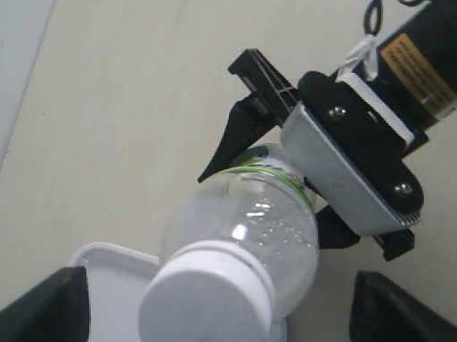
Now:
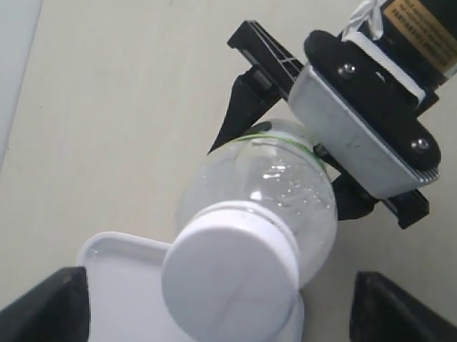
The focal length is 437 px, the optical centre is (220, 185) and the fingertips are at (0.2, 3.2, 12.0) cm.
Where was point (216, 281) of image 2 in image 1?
[190, 323]
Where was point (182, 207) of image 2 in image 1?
[167, 237]
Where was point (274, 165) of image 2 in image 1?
[260, 202]
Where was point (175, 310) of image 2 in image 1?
out of view
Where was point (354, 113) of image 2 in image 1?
[342, 154]
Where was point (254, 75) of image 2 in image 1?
[252, 101]
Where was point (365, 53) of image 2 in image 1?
[357, 95]
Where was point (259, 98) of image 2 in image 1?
[255, 125]
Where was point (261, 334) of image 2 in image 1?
out of view
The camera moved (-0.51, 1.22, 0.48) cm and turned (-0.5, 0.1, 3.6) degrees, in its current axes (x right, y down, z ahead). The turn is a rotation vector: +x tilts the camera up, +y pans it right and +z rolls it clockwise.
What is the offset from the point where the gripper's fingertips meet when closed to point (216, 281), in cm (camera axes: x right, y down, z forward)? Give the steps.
Match in image 1: (190, 323)
Lens distortion: small
With the camera's turn undone = (190, 323) rotated by (0.5, -0.1, -3.6) degrees = (198, 320)
Disparity in y = 320 − 281 = 39 px
Pixels from centre = 320 − 185 = 135 px
Depth = (focal length × move down − pixels from centre × move ahead) ÷ disparity = (437 × 1.22 − 135 × 0.48) ÷ 39 = (533.14 − 64.8) ÷ 39 = 468.34 ÷ 39 = 12.0 cm
Right of the camera = (x − centre x) × depth ÷ focal length = (216 − 220) × 12.0 ÷ 437 = -0.1 cm
Down from the camera = (y − centre y) × depth ÷ focal length = (281 − 185) × 12.0 ÷ 437 = 2.6 cm
Offset = (right, down, depth) − fingertips = (-0.1, 2.6, 12.0) − (0.2, 3.2, 12.0) = (-0.3, -0.6, 0.0) cm
Between the fingers? yes
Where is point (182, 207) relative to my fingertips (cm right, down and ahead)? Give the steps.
Match in image 1: (167, 237)
Lens distortion: small
With the camera's turn undone = (167, 237) rotated by (0.5, -0.1, -3.6) degrees = (170, 236)
Disparity in y = 236 − 207 = 29 px
Pixels from centre = 236 − 185 = 51 px
Depth = (focal length × move down − pixels from centre × move ahead) ÷ disparity = (437 × 1.22 − 51 × 0.48) ÷ 29 = (533.14 − 24.48) ÷ 29 = 508.66 ÷ 29 = 17.5 cm
Right of the camera = (x − centre x) × depth ÷ focal length = (182 − 220) × 17.5 ÷ 437 = -1.5 cm
Down from the camera = (y − centre y) × depth ÷ focal length = (207 − 185) × 17.5 ÷ 437 = 0.9 cm
Offset = (right, down, depth) − fingertips = (-1.5, 0.9, 17.5) − (0.2, 3.2, 12.0) = (-1.7, -2.3, 5.5) cm
Between the fingers? no
